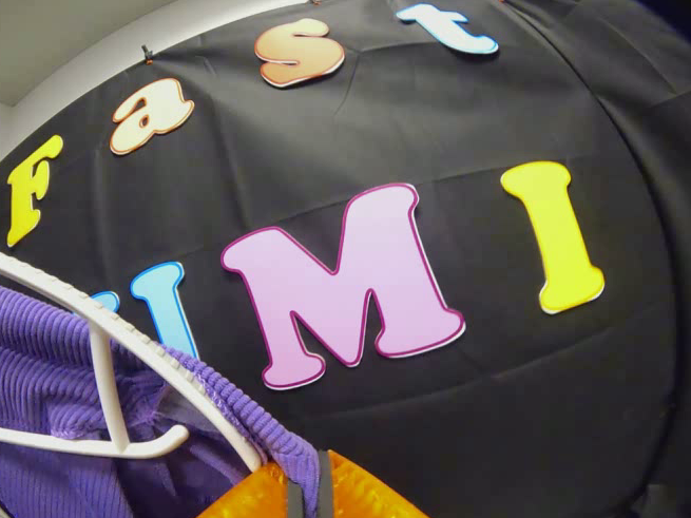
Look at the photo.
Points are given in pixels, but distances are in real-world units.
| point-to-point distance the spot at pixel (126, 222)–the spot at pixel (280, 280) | 0.370 metres |
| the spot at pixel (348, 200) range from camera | 0.526 metres |
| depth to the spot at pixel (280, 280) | 0.502 metres |
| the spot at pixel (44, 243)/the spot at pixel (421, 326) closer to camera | The spot at pixel (421, 326) |
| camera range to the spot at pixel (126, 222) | 0.574 metres |
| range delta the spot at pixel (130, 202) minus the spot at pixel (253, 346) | 0.085 metres |
